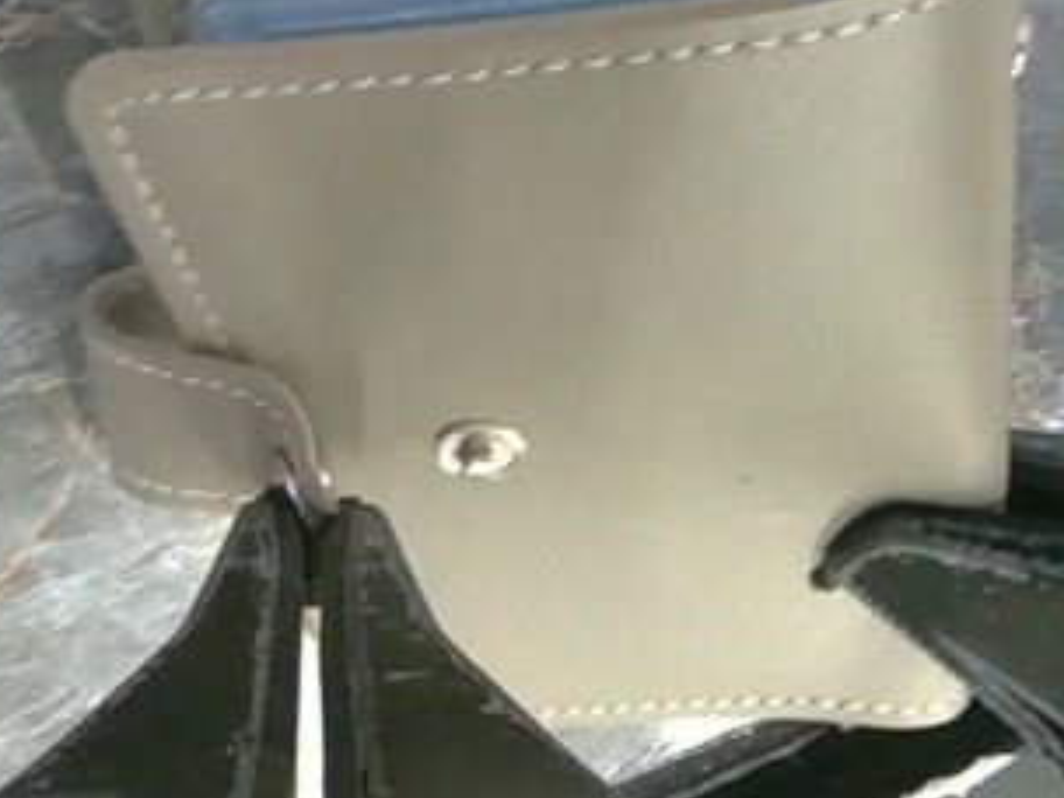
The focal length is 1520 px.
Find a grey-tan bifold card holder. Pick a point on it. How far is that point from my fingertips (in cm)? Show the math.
Where the fingertips would meet: pixel (315, 544), depth ~ 14.9 cm
Grey-tan bifold card holder: pixel (544, 131), depth ~ 12.4 cm
Ahead = object depth - fingertip depth = 12.4 - 14.9 = -2.5 cm
Right of the fingertips ~ 1.9 cm
Down from the fingertips ~ -3.7 cm
Total distance = sqrt(ahead**2 + right**2 + down**2) = sqrt((-2.5)**2 + 1.9**2 + (-3.7)**2) = 4.9 cm
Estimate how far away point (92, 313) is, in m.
0.157
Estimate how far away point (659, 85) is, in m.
0.119
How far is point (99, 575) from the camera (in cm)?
17.7
